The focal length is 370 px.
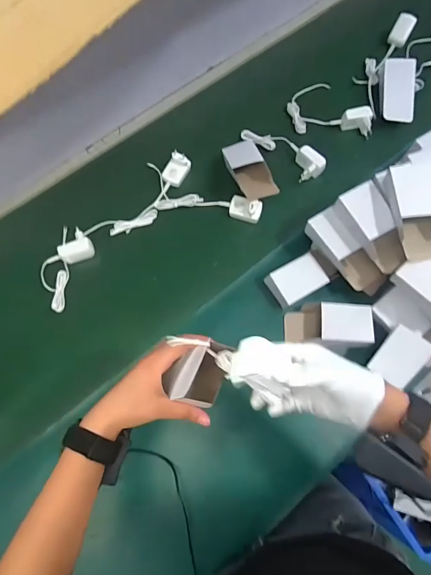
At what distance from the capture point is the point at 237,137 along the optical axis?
79.6cm

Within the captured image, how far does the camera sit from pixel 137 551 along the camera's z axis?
2.137 ft

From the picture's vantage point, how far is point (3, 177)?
2.331ft

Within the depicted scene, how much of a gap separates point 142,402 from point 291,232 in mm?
497

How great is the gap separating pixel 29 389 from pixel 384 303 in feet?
2.205

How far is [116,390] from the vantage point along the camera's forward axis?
14.98 inches

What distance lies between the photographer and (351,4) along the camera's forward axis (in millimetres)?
890

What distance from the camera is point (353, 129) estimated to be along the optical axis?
797 millimetres

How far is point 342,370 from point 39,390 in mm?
590

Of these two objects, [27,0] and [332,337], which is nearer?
[27,0]

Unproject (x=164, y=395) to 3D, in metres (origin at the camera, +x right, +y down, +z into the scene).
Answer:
(-0.053, 0.114, 0.388)

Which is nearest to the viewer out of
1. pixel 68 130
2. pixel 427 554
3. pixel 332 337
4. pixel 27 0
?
pixel 27 0

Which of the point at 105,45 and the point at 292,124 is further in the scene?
the point at 292,124

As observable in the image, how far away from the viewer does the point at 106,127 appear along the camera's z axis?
31.02 inches

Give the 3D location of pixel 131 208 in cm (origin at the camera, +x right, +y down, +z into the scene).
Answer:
(-18.4, -17.3, 80.8)

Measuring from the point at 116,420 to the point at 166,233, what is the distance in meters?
0.508

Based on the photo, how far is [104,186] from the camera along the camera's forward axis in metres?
0.780

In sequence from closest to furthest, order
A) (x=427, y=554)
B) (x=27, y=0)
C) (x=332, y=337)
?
1. (x=27, y=0)
2. (x=332, y=337)
3. (x=427, y=554)

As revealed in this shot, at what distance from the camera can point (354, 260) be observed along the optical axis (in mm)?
660

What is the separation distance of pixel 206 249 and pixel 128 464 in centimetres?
45.4

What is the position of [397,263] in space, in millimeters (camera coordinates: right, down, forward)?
(293, -39, 594)

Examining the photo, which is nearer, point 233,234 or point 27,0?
point 27,0

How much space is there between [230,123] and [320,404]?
2.097ft
